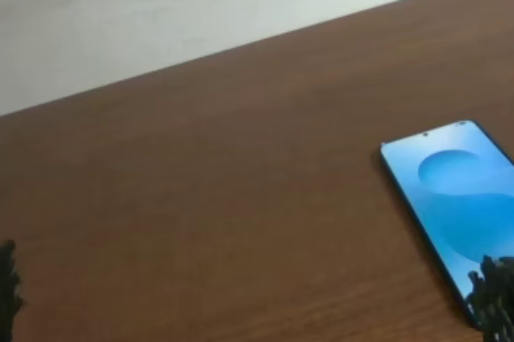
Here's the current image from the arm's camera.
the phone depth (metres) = 0.296
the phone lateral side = right
